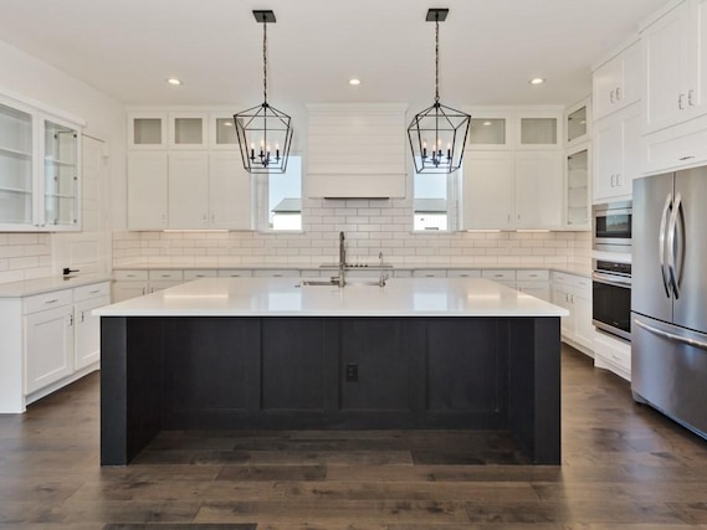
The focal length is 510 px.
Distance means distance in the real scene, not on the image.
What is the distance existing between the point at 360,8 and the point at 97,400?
347cm

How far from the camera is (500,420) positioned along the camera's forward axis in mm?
3243

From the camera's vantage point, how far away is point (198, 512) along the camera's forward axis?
7.50ft

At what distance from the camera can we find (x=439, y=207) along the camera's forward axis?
21.5 feet

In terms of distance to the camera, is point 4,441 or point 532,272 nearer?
point 4,441

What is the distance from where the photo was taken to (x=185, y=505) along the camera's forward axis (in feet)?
7.68

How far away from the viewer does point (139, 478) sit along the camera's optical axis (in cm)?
261

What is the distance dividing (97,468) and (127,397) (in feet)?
1.29

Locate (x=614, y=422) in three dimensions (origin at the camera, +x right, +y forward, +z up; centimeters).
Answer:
(174, 342, -105)

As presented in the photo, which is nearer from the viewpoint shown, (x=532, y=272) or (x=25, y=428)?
(x=25, y=428)

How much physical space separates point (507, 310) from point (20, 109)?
12.4ft

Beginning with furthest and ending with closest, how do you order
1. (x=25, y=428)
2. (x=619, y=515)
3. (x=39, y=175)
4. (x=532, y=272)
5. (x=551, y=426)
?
(x=532, y=272) → (x=39, y=175) → (x=25, y=428) → (x=551, y=426) → (x=619, y=515)

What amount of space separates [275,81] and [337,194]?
4.71 ft

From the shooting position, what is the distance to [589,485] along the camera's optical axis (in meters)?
2.54

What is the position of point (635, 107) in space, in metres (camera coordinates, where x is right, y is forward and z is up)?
(2.21, 4.01, 1.23)

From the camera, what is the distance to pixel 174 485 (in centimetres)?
253

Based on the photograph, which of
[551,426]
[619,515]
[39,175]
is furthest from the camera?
[39,175]

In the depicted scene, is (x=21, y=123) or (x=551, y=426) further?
(x=21, y=123)

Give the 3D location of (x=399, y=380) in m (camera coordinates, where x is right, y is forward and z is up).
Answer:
(0.29, 3.24, -0.73)

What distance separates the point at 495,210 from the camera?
612cm

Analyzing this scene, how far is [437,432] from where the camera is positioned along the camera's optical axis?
10.6ft

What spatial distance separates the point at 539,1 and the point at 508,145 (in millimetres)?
2761

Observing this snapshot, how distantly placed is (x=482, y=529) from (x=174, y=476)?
61.1 inches
